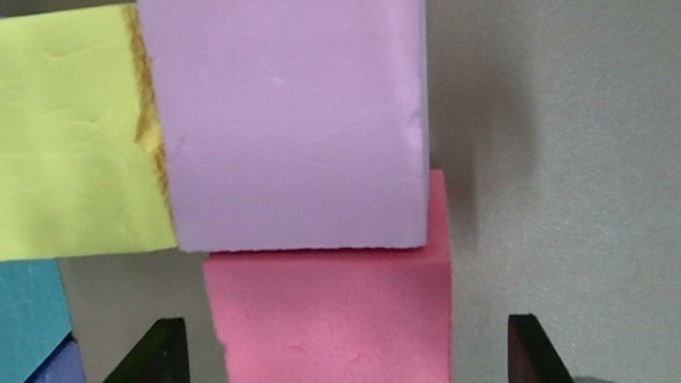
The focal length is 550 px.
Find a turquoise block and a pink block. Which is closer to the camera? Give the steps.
Turquoise block: pixel (2, 320), depth ≈ 17.4 cm
Pink block: pixel (335, 335), depth ≈ 13.2 cm
Depths: 13.2 < 17.4
Answer: pink block
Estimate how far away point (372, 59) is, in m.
0.112
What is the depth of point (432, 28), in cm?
17.0
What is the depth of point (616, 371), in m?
0.195
